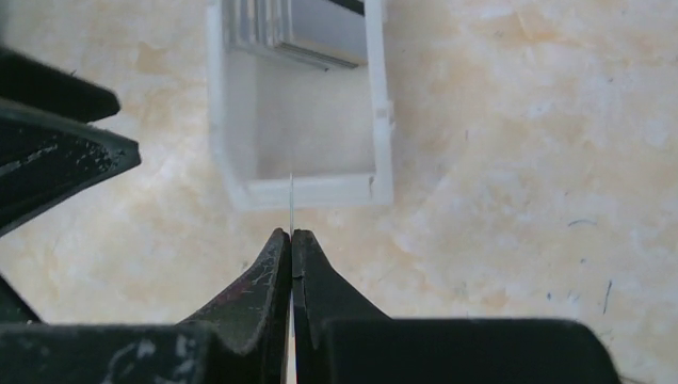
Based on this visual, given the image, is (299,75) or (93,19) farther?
(93,19)

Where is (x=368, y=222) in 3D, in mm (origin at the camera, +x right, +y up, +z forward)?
(22, -24, 369)

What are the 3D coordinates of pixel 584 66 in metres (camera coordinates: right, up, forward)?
(0.184, 0.094, 0.354)

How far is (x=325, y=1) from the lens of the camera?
1.088 feet

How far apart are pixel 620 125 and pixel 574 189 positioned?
0.190 feet

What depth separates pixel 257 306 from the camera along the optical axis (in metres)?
0.084

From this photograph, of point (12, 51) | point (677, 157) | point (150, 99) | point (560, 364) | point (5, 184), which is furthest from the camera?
point (150, 99)

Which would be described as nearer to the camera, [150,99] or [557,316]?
[557,316]

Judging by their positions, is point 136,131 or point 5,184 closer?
point 5,184

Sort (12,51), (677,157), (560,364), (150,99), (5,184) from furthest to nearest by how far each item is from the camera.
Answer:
(150,99)
(677,157)
(12,51)
(5,184)
(560,364)

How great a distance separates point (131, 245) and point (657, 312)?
410mm

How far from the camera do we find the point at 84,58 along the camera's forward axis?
40.6cm

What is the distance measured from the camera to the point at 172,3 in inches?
15.64

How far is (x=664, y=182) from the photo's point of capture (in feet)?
1.128

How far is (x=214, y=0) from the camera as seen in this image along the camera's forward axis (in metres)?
0.309

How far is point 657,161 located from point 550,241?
9.4cm

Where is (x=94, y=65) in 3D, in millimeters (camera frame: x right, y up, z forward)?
(-226, 116, 404)

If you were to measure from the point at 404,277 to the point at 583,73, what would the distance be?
8.07 inches

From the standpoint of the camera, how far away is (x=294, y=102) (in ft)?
1.245

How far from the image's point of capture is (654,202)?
34.4cm

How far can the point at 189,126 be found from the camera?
390mm

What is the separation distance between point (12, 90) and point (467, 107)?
0.989 feet

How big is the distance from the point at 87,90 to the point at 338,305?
21.6cm
